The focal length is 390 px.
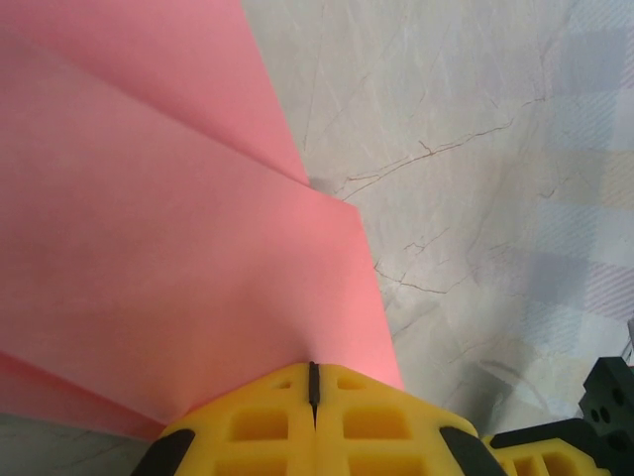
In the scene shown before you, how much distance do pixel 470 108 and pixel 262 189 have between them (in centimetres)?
9.0

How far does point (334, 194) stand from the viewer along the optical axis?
0.092m

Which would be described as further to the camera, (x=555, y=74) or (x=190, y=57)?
(x=555, y=74)

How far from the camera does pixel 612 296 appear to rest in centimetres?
39.5

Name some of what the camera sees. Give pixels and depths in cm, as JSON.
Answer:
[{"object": "folded layers", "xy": [168, 228], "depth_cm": 6.4}]

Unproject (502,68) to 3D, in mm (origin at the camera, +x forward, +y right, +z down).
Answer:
(141, 70, -63)

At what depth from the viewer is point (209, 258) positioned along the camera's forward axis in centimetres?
7.0

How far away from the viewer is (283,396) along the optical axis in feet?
0.242

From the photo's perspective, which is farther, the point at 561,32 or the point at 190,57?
the point at 561,32

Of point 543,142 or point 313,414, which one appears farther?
point 543,142

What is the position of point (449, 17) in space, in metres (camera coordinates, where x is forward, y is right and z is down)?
(0.112, 0.040, -0.065)

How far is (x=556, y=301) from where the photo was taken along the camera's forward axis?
0.809 feet

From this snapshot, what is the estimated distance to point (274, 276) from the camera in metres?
0.081

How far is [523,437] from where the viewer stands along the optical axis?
0.156 metres

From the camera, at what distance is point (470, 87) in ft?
0.417

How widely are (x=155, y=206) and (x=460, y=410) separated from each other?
0.158m

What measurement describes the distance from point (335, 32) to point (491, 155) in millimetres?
90

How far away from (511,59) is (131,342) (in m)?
0.157
